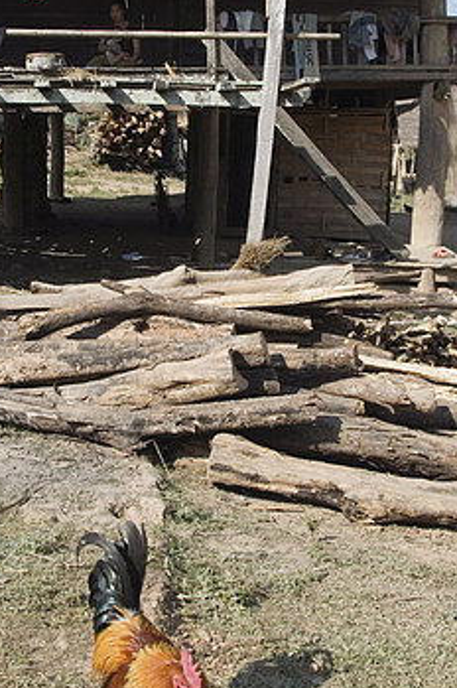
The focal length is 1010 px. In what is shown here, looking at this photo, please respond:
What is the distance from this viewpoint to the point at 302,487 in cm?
668

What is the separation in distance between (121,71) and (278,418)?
7262 mm

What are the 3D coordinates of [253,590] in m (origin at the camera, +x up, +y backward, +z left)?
(-1.32, -5.53, -0.13)

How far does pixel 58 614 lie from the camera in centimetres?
502

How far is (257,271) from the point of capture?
8.86 metres

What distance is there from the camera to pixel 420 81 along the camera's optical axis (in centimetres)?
1460

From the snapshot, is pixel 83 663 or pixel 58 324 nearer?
pixel 83 663

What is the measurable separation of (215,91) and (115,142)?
32.7 ft

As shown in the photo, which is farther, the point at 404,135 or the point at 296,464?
the point at 404,135

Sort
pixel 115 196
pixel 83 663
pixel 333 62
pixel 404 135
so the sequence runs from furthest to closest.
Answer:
pixel 404 135 > pixel 115 196 > pixel 333 62 > pixel 83 663

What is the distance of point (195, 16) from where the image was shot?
16446 mm

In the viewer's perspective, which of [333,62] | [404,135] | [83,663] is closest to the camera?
[83,663]

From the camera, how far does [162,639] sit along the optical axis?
4132mm

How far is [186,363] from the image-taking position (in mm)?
7127

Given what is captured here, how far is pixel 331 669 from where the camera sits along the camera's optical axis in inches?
192

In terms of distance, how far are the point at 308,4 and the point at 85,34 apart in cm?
599

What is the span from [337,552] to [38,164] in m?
15.7

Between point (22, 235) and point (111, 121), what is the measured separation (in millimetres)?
4314

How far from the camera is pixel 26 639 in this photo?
15.7 feet

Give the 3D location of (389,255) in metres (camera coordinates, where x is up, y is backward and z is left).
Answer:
(1.29, -14.59, -2.32)

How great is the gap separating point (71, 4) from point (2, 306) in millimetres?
9530

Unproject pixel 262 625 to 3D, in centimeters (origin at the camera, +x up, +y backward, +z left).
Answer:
(-141, -519, -17)

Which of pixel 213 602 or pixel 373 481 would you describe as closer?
pixel 213 602
